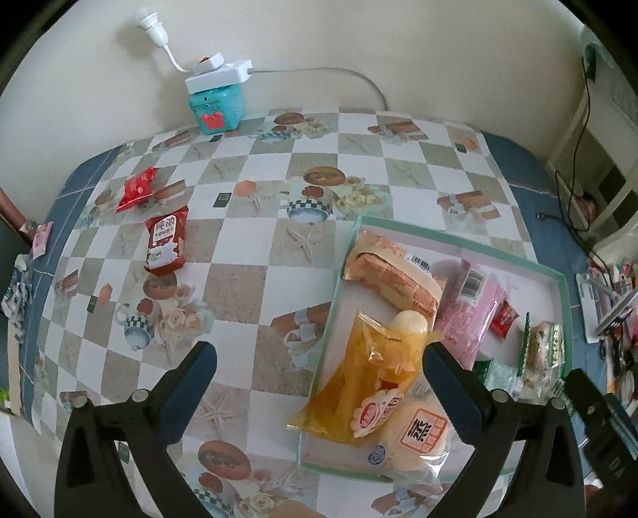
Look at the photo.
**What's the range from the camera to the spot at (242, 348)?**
0.209 m.

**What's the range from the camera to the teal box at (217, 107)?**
0.309 m.

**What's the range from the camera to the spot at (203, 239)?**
0.263 m.

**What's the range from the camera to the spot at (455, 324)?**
0.175 m.

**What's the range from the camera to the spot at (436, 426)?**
0.129 m.

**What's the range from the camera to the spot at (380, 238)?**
0.216 m.

